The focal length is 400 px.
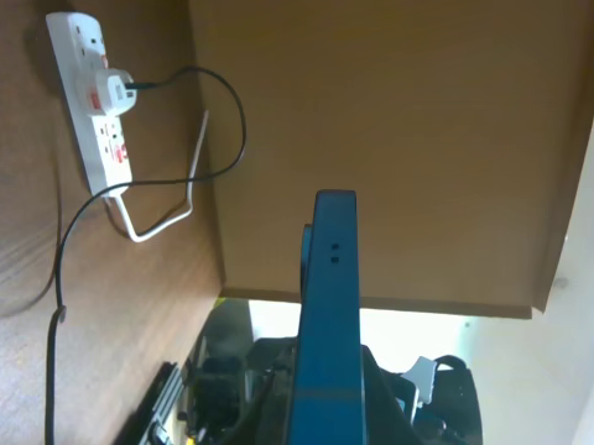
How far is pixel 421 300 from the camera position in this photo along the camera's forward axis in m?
0.97

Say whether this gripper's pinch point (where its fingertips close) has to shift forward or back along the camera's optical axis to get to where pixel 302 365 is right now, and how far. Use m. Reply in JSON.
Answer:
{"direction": "back", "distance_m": 0.022}

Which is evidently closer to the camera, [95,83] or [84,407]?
[95,83]

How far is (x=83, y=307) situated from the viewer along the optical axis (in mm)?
508

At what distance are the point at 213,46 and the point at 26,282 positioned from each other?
0.59m

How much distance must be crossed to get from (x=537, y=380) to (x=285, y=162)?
7.840 ft

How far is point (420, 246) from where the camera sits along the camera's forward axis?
91.1cm

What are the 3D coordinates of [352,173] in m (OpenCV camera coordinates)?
(0.121, -0.107, 0.870)

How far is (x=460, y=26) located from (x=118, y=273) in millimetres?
717

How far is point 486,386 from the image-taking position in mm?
2435

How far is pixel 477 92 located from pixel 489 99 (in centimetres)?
2.9

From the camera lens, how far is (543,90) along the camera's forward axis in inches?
28.77

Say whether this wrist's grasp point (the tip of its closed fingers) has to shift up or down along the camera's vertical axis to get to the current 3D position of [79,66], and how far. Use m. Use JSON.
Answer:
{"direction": "up", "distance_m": 0.203}

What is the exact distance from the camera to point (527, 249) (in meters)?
0.86

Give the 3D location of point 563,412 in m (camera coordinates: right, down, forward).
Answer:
(1.709, 1.221, 2.401)

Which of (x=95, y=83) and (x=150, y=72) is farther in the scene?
(x=150, y=72)

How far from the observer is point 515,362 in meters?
2.34

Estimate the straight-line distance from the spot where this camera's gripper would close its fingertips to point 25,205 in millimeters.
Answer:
427

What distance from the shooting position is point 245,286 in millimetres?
1054

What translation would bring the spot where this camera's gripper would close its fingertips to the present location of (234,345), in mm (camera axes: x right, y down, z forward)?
(-428, 807, 2694)

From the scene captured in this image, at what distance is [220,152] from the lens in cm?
91.9

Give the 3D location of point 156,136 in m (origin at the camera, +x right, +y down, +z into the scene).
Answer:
(-0.228, -0.141, 0.679)

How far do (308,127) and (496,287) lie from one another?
57.9 cm

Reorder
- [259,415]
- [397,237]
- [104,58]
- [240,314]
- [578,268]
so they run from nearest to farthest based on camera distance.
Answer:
[259,415], [104,58], [397,237], [578,268], [240,314]

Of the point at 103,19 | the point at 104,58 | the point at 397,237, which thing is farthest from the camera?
the point at 397,237

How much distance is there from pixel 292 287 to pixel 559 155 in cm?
67.5

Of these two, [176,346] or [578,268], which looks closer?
[176,346]
